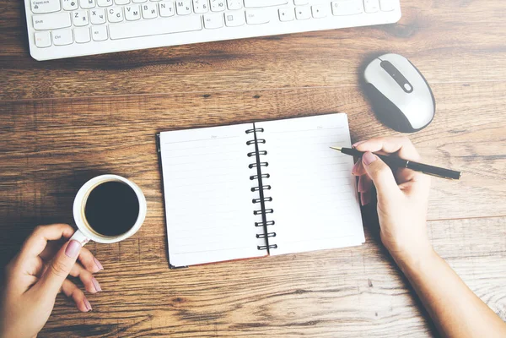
measured depth of the blank lined page seen at (207, 195) (inches)	25
Euclidean distance the black pen seen at (406, 164) to the open notebook seen at (258, 190) (inches)	6
the black pen seen at (406, 164) camera distance (inches)	24
distance from camera to the open notebook (inches)	25
real distance the blank lined page seen at (207, 195) to the white computer mouse seen at (399, 93) (inches)	9
pixel (325, 139) observed depth (inches)	25
depth at pixel (218, 58) (inches)	25
